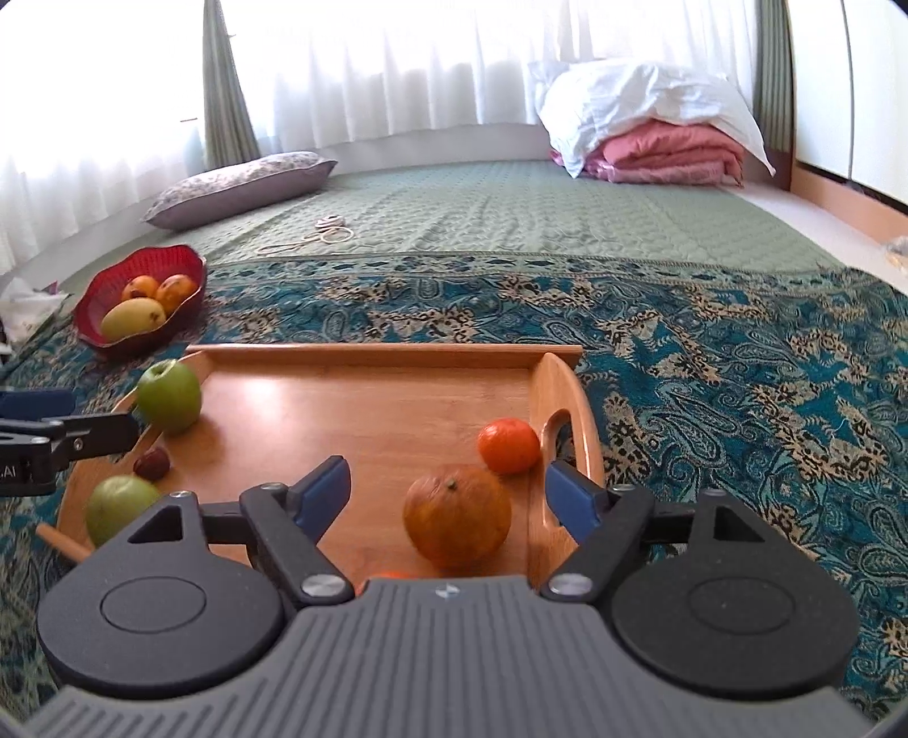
Comparing the wooden tray and the larger orange, the more distant object is the wooden tray.
Between the green apple and the small mandarin, the object deeper in the scene is the green apple.
The depth at the red bowl is 0.465 metres.
Between the small mandarin at [508, 446] and the dark red date at [152, 463], the distance is 0.251 metres.
A grasp on the small mandarin requires a jaw opening of about 0.035 metres.
